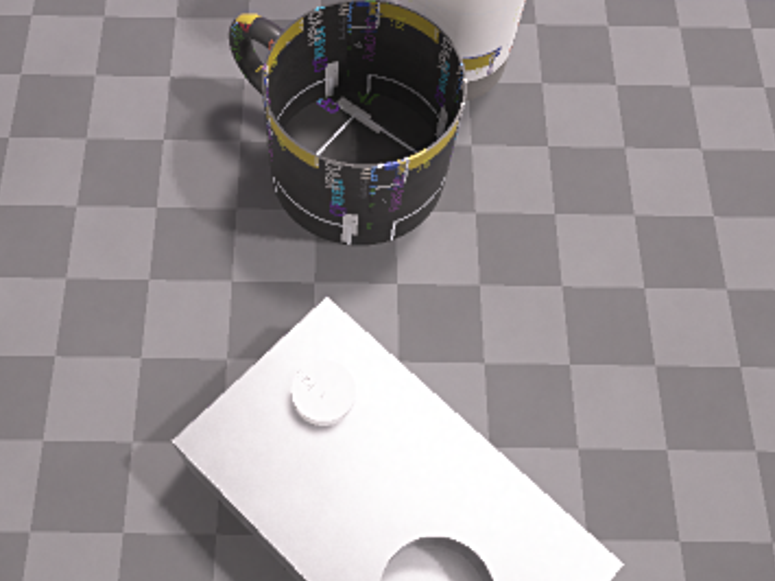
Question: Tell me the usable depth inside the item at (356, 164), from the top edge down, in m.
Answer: 0.060 m

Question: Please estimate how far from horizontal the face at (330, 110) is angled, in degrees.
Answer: 1 degree

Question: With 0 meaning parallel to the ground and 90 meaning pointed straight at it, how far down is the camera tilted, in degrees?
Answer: 65 degrees

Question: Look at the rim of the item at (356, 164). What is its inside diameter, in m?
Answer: 0.077 m

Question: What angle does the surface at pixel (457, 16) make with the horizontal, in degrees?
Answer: 90 degrees

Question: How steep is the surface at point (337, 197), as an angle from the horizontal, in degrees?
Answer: 90 degrees

